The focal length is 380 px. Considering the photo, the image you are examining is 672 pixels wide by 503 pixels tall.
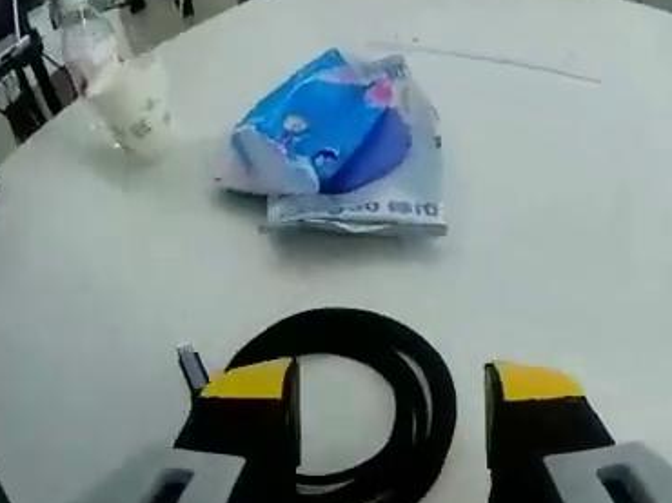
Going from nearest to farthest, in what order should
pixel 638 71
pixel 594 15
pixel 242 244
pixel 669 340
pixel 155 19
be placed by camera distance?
pixel 669 340 < pixel 242 244 < pixel 638 71 < pixel 594 15 < pixel 155 19

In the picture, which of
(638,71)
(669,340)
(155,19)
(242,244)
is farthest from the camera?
(155,19)

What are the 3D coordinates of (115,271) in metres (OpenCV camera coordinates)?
(-0.157, 0.019, 0.241)

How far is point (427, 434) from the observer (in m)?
0.14

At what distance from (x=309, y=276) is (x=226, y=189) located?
0.11 metres

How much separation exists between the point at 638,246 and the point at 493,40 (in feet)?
1.12

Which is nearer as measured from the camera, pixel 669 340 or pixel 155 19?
pixel 669 340

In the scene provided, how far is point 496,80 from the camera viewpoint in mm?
328

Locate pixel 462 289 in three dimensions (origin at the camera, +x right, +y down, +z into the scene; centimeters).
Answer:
(6.4, 2.1, 19.0)

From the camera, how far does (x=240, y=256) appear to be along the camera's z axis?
0.23 meters

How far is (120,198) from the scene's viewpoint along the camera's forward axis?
0.970 feet

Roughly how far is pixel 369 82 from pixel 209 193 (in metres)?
0.15

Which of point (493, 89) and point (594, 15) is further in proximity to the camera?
point (594, 15)

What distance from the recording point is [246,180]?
24.6 centimetres

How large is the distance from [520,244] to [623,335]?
0.262ft

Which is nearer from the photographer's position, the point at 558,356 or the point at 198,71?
the point at 558,356

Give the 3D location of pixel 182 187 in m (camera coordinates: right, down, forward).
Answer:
(-0.125, -0.047, 0.289)

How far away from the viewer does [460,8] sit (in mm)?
504

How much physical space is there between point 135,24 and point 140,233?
213.09 inches

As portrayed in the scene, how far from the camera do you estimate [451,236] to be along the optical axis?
8.44 inches

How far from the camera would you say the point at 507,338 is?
0.547 ft

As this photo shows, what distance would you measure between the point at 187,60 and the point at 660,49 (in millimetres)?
729

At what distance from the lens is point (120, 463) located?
0.15 metres
